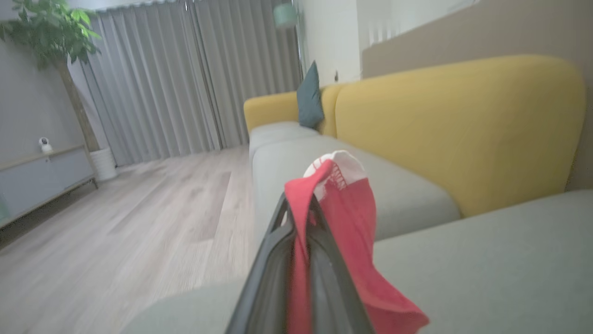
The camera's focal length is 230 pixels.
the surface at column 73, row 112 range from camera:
102.8 in
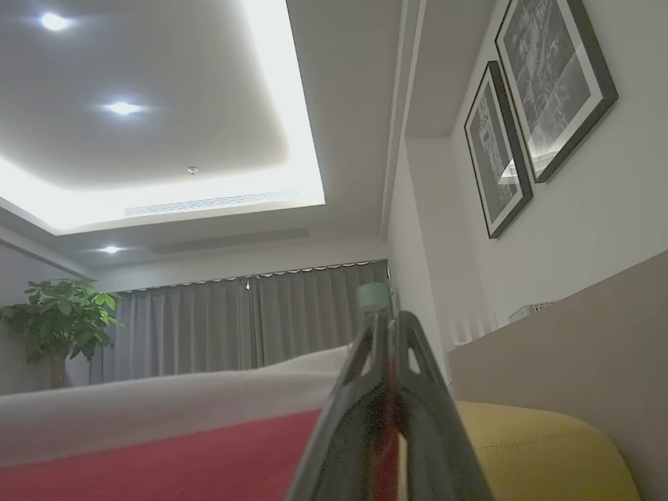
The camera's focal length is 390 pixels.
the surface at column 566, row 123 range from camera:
42.2 in
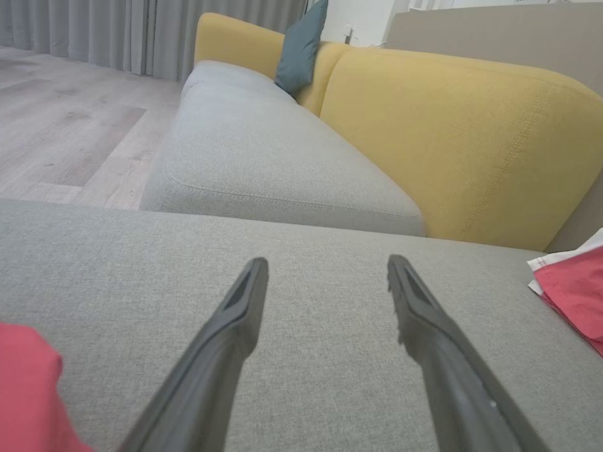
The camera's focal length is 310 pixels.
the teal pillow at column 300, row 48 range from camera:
65.4 in
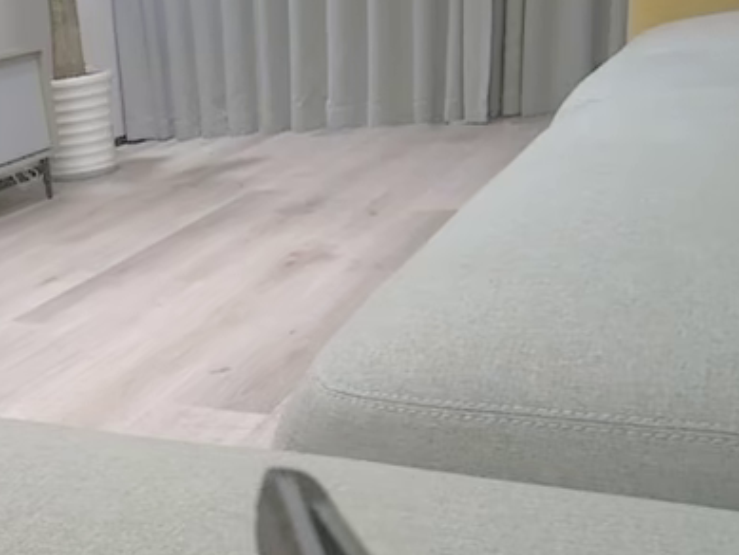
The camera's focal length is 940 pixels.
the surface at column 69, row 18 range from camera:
137.8 in
